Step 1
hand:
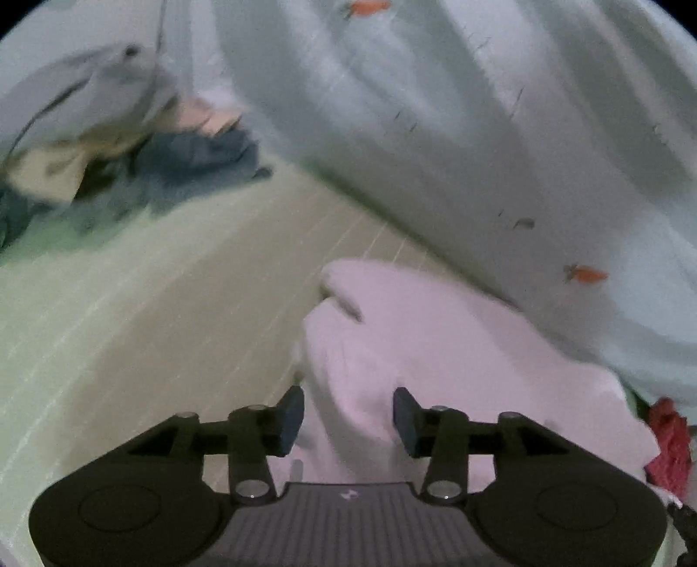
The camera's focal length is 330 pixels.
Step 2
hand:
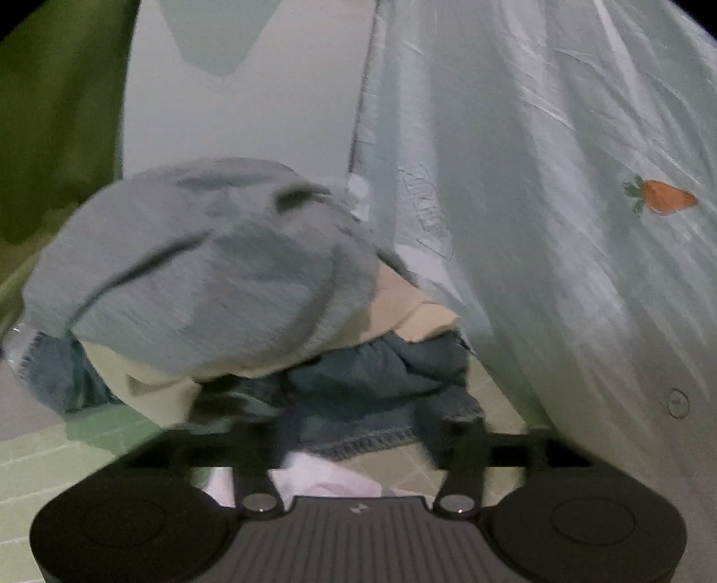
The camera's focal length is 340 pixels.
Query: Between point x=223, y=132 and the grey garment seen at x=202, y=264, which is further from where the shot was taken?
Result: Point x=223, y=132.
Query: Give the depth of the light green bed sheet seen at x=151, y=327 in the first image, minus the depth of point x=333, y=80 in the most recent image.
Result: -17.7 cm.
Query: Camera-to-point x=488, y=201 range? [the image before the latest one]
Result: About 35.2 cm.
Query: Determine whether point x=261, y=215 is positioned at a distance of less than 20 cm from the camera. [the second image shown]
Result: Yes.
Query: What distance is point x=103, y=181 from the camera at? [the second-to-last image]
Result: About 24.7 cm.
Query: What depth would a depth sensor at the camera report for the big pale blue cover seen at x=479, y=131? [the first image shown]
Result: About 30.0 cm.
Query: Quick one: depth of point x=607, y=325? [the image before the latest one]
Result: About 37.7 cm.
